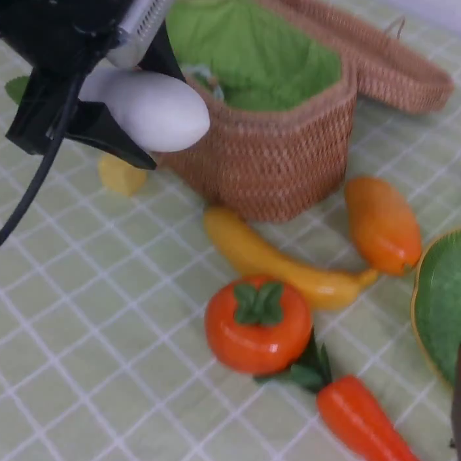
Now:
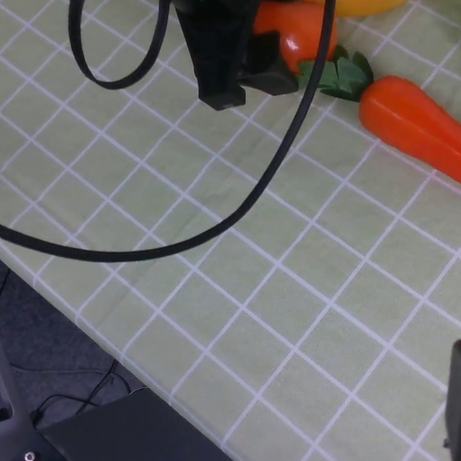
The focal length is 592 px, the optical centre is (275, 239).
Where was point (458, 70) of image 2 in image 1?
[392, 364]
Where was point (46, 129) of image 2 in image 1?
[0, 346]
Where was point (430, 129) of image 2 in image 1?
[362, 420]
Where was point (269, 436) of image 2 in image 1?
out of view
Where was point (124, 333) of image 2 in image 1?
out of view
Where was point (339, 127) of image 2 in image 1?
[280, 398]
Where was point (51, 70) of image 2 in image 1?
[23, 292]
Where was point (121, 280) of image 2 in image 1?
out of view
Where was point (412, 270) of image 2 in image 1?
out of view
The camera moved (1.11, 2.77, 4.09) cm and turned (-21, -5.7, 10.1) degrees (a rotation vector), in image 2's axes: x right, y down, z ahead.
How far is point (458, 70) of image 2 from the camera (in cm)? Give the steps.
In image 1: (392, 364)
Lens distortion: small
Without the rotation = (392, 364) rotated by (21, 5.7, -10.1) degrees = (456, 117)
Parallax in y = 117 − 70 = 47 px
Pixels from centre = 117 − 239 = -122 px
Depth = (focal length × move down − pixels from centre × move ahead) / parallax = (592 × 2.77 − (-122) × 4.09) / 47 = (1639.84 − (-498.98)) / 47 = 2138.82 / 47 = 45.5 cm
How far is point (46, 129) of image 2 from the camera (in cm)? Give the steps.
In image 1: (0, 346)
Lens distortion: small
Without the rotation = (0, 346) rotated by (21, 5.7, -10.1) degrees = (74, 167)
Parallax in y = 167 − 129 = 38 px
Pixels from centre = 167 − 239 = -72 px
Depth = (focal length × move down − pixels from centre × move ahead) / parallax = (592 × 2.77 − (-72) × 4.09) / 38 = (1639.84 − (-294.48)) / 38 = 1934.32 / 38 = 50.9 cm
